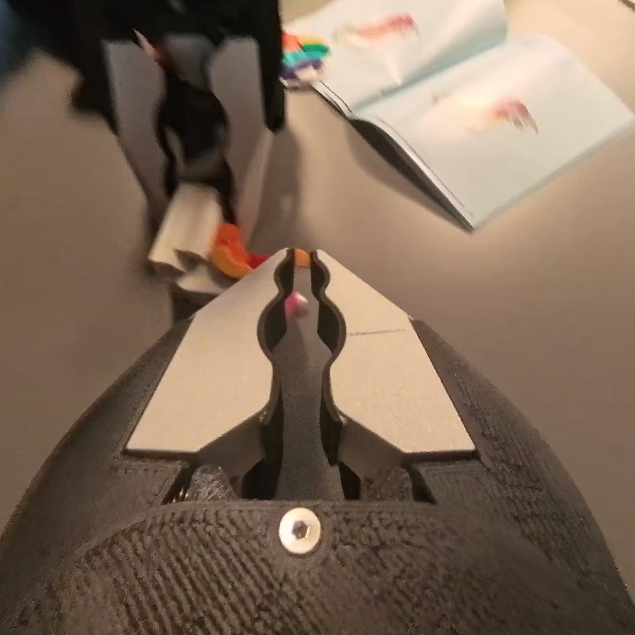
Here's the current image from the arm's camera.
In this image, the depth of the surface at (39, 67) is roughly 26 cm.
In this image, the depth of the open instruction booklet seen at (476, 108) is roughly 24 cm.
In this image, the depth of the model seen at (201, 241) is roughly 16 cm.
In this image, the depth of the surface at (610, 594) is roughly 5 cm.
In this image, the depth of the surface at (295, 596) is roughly 5 cm.
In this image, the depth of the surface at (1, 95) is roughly 24 cm.
